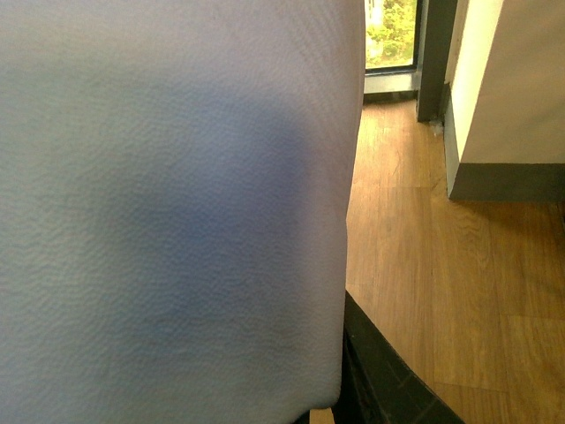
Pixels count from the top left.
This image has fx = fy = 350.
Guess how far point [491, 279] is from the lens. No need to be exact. 24 inches
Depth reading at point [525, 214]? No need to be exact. 26 inches
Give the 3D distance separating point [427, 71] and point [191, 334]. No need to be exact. 33 inches
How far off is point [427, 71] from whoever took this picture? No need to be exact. 30 inches
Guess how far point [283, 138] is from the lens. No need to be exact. 3 inches
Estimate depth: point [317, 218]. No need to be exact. 3 inches
